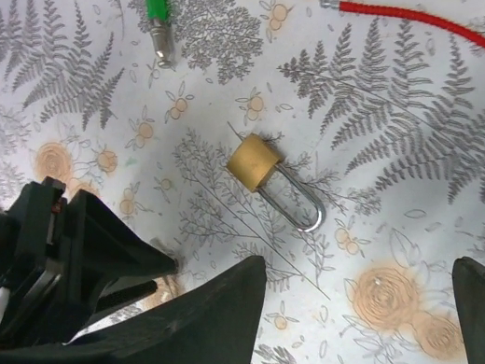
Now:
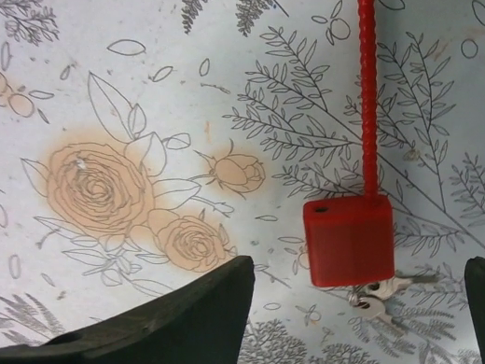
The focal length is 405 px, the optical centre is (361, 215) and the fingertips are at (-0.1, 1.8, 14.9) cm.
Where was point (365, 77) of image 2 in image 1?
out of view
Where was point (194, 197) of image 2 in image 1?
[444, 303]
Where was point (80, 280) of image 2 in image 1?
[360, 361]
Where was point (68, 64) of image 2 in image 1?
[382, 225]
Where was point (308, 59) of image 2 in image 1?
out of view
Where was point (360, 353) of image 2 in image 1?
out of view
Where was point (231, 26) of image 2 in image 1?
[476, 198]
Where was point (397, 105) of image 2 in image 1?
out of view
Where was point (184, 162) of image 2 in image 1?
[440, 279]
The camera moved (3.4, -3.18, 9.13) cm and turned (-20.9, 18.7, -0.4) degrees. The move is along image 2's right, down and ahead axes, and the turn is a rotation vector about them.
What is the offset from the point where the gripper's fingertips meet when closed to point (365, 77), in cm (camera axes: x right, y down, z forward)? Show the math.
Same point in image 1: out of view, so can't triangulate
Estimated depth ≈ 13.7 cm
Right of the camera = (x − centre x) × depth / focal length = (365 − 361) × 13.7 / 405 = 0.1 cm
Down from the camera = (y − centre y) × depth / focal length = (77 − 215) × 13.7 / 405 = -4.7 cm
From the fingertips = (right, down, depth) − fingertips = (0.1, -4.7, 13.7) − (-0.1, 1.8, 14.9) = (0.2, -6.5, -1.2) cm
Between the fingers? no
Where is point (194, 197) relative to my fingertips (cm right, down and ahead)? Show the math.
Same point in image 1: (444, 303)
Lens distortion: small
With the camera's turn undone = (444, 303) rotated by (20.9, -18.7, 0.4) degrees = (309, 152)
Disparity in x = 309 − 194 = 115 px
Pixels from centre = 309 − 361 = -52 px
Depth = (focal length × move right − pixels from centre × move ahead) / disparity = (405 × 3.4 − (-52) × 9.13) / 115 = (1377 − (-474.76)) / 115 = 1851.76 / 115 = 16.1 cm
Right of the camera = (x − centre x) × depth / focal length = (194 − 361) × 16.1 / 405 = -6.6 cm
Down from the camera = (y − centre y) × depth / focal length = (197 − 215) × 16.1 / 405 = -0.7 cm
From the fingertips = (right, down, depth) − fingertips = (-6.6, -0.7, 16.1) − (-0.1, 1.8, 14.9) = (-6.5, -2.5, 1.2) cm
Between the fingers? no
